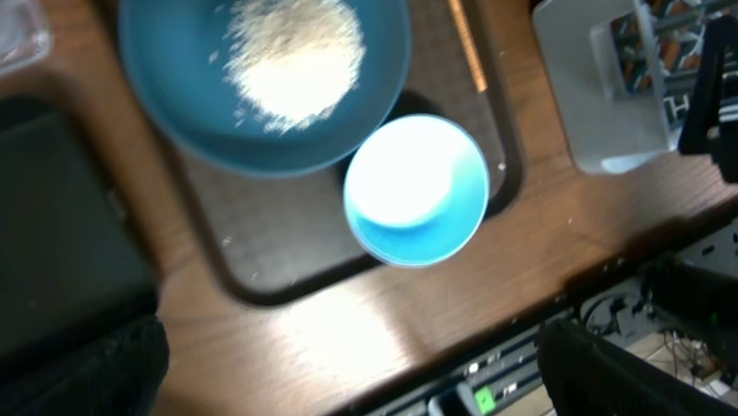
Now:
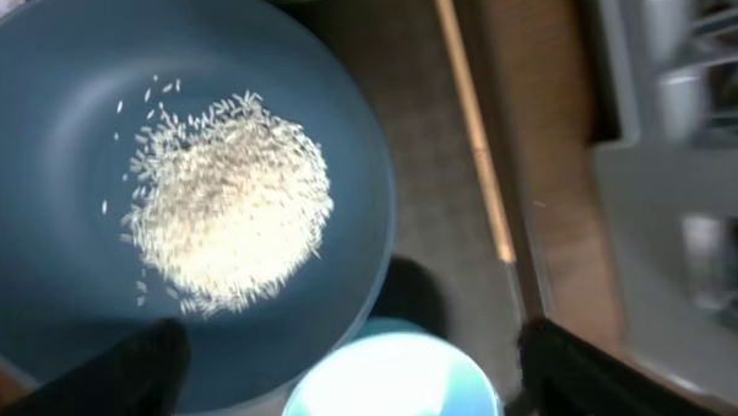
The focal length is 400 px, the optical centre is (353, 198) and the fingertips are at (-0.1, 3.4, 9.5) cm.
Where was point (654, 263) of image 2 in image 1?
[578, 77]
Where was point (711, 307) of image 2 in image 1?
[611, 92]
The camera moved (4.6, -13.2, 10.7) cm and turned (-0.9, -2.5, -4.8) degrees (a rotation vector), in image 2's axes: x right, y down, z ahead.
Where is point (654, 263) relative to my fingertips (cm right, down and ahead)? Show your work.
In image 1: (578, 77)
Lens distortion: small
With the camera's turn undone = (578, 77) rotated by (0.9, 2.5, 4.8) degrees = (613, 87)
Shift in y = 87 - 263 = -176 px
Pixels from centre = 87 - 198 = -111 px
Depth = (focal length × move down - pixels from centre × move ahead) / shift = (400 × (-13.2) - (-111) × 10.7) / (-176) = (-5280 - (-1187.7)) / (-176) = -4092.3 / (-176) = 23.3 cm
Right of the camera ≈ 17.8 cm
Down from the camera ≈ 3.8 cm
From the fingertips = (right, down, depth) - fingertips = (17.8, 3.8, 23.3) - (-0.1, 3.4, 9.5) = (17.9, 0.4, 13.8) cm
Between the fingers? no
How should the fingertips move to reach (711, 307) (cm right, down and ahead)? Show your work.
In image 1: (611, 92)
Lens distortion: small
With the camera's turn undone = (611, 92) rotated by (0.9, 2.5, 4.8) degrees = (646, 105)
Shift in y = 105 - 307 = -202 px
Pixels from centre = 105 - 198 = -93 px
Depth = (focal length × move down - pixels from centre × move ahead) / shift = (400 × (-13.2) - (-93) × 10.7) / (-202) = (-5280 - (-995.1)) / (-202) = -4284.9 / (-202) = 21.2 cm
Right of the camera ≈ 19.3 cm
Down from the camera ≈ 5.8 cm
From the fingertips = (right, down, depth) - fingertips = (19.3, 5.8, 21.2) - (-0.1, 3.4, 9.5) = (19.4, 2.4, 11.7) cm
Between the fingers? no
